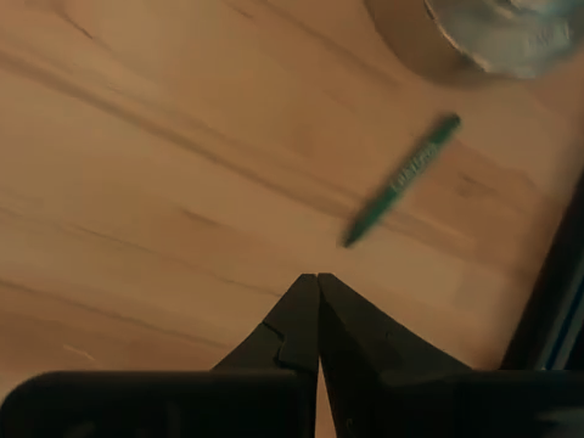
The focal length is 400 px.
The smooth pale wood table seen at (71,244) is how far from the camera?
It's 15.8 centimeters away.

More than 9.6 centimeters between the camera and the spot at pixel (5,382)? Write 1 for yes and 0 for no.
1

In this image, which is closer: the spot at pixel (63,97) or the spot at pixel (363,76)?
That's the spot at pixel (63,97).

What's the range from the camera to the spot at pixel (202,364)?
The spot at pixel (202,364) sits about 18.3 centimeters away.

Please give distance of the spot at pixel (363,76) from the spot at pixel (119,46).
It's about 10.9 centimeters.

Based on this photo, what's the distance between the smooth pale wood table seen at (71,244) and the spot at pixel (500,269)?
About 22.7 centimeters, straight-line.

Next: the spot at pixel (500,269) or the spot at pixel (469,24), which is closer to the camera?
The spot at pixel (469,24).

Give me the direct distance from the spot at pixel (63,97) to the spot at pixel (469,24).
The distance is about 16.9 centimeters.

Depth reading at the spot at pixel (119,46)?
15.5 centimeters from the camera.

